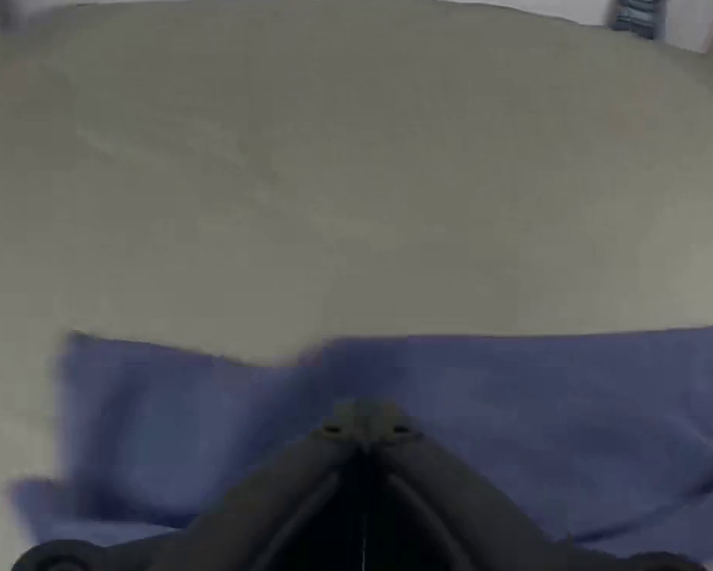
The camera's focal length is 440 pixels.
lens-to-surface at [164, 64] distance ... 54.6 centimetres.
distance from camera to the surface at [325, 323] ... 27.9 centimetres.
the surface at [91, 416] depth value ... 22.2 centimetres.
